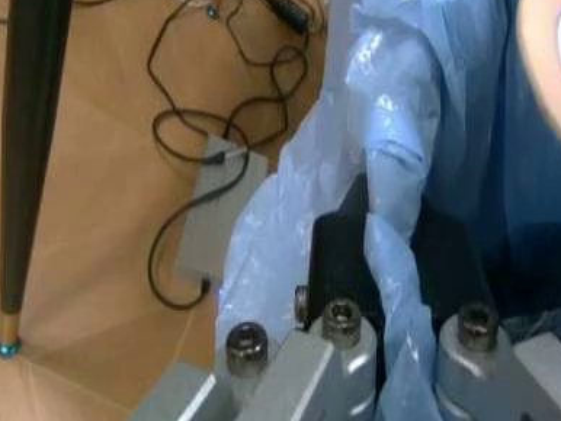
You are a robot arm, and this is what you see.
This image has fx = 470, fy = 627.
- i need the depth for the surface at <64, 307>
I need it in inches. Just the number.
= 31.8
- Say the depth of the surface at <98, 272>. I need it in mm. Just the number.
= 848
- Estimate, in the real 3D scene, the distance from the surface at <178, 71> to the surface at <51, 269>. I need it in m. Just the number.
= 0.439
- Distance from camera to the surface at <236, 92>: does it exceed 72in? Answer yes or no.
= No.
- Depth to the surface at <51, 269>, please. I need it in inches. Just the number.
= 32.6
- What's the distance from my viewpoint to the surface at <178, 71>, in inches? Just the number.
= 43.5
